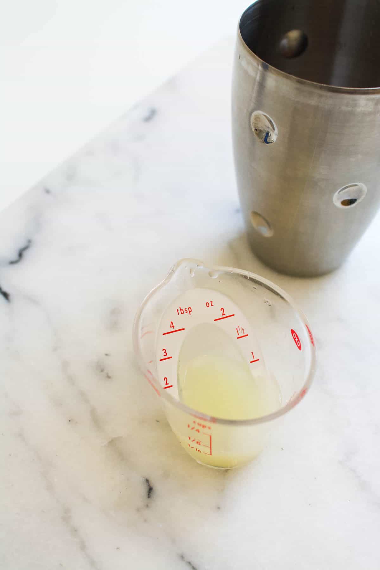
(1) Tell me if the clear plastic measuring cup at (217, 333) is nearer to the camera than 70cm. Answer yes or no.
Solution: Yes.
(2) Give me the range from the camera to the pale yellow juice at (226, 403). Report lengths in cm.
Solution: 31.7
(3) I want to know how far the measuring cup rim at (192, 410) is from the camera. Report lengths in cm.
Solution: 28.8
